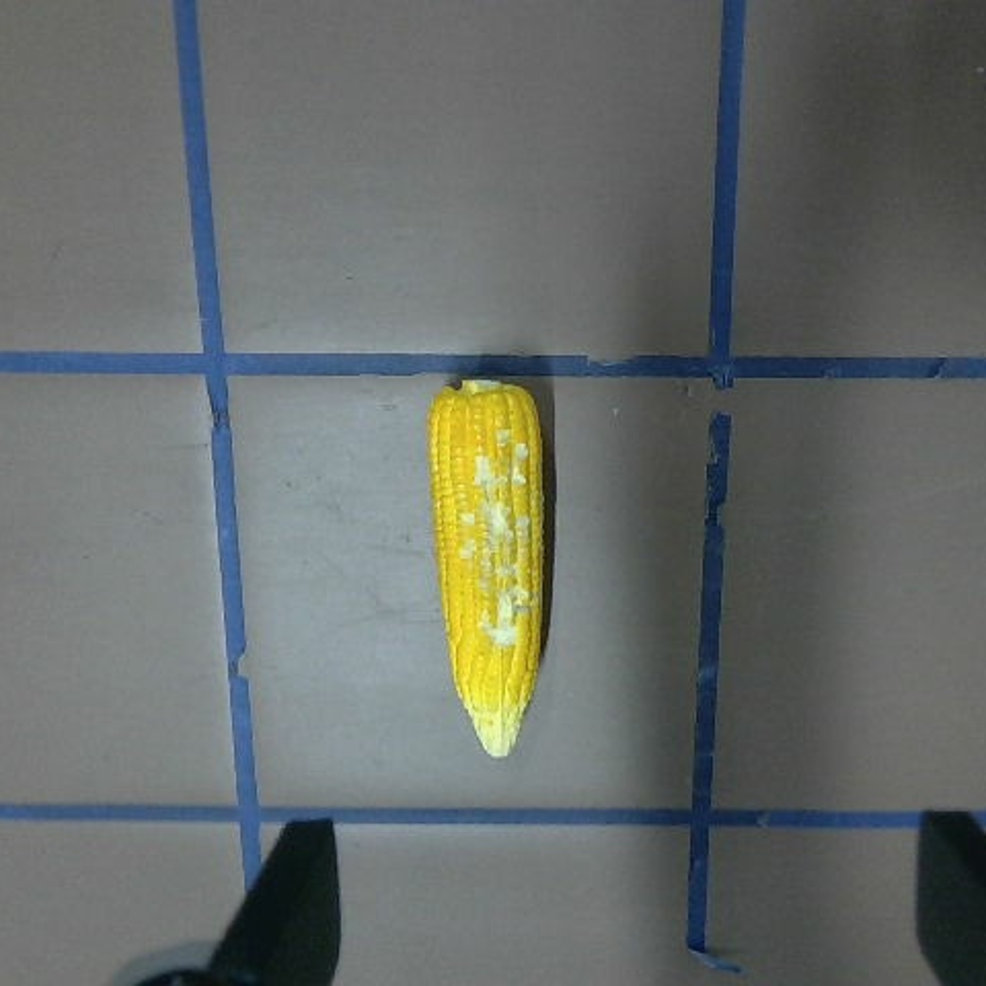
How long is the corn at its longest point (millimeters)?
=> 184
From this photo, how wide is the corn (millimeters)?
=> 46
